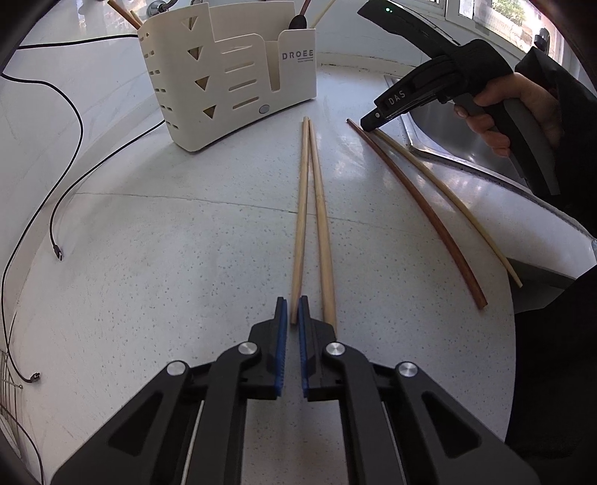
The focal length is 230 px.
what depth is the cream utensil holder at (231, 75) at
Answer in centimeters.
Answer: It's 18.7 centimeters away.
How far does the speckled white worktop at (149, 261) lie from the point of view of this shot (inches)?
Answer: Looks like 6.2 inches.
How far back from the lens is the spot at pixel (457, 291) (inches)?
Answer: 5.1 inches, roughly.
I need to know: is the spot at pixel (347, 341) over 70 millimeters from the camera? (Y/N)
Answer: Y
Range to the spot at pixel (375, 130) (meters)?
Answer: It's 0.232 meters away.
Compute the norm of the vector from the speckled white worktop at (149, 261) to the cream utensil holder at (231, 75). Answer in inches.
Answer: 8.1 inches or so.
